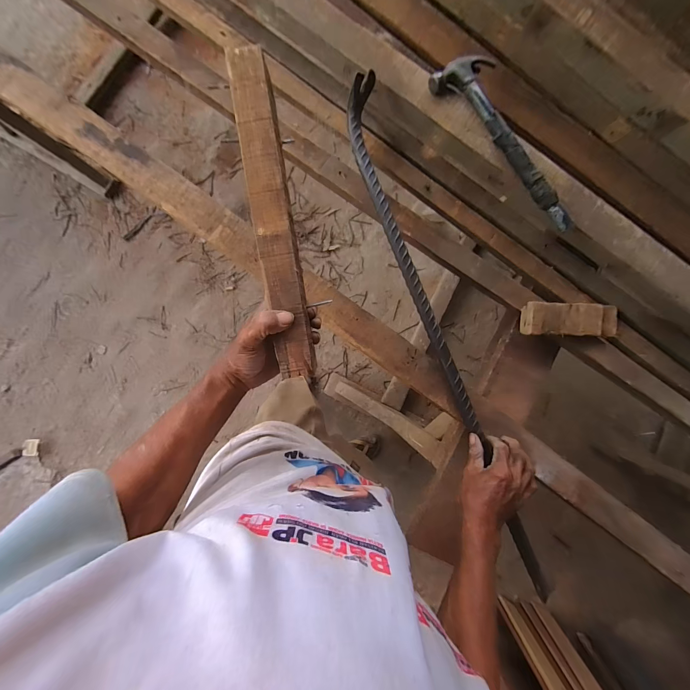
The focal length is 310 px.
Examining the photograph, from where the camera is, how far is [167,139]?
1258mm

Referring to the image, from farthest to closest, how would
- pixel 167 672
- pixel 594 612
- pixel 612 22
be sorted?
pixel 594 612 → pixel 612 22 → pixel 167 672

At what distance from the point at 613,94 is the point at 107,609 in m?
0.89

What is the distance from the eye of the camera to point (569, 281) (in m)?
0.61

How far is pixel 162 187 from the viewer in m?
0.51

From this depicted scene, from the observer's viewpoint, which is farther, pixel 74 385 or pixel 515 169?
pixel 74 385

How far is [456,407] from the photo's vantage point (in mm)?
554

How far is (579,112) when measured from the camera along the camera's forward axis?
22.53 inches

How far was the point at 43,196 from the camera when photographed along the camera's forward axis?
1233 mm

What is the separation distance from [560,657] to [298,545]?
1620mm

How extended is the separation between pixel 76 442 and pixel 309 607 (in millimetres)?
1521

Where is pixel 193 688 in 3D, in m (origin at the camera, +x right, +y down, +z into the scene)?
(-0.063, 0.144, 0.129)

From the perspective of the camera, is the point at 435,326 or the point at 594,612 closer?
the point at 435,326

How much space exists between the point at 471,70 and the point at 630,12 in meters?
0.25

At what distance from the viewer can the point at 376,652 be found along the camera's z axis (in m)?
0.16

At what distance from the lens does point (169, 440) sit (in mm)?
335

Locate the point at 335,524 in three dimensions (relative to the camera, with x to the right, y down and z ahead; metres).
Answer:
(-0.008, 0.154, 0.265)

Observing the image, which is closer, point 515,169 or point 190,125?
point 515,169

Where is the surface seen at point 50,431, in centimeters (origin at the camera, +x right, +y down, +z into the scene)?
(-116.1, 34.2, 121.9)

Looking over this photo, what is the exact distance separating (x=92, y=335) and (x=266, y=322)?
1302 mm

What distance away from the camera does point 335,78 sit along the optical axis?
0.56 m

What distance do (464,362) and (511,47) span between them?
106.9 centimetres

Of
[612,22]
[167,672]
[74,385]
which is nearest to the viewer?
[167,672]
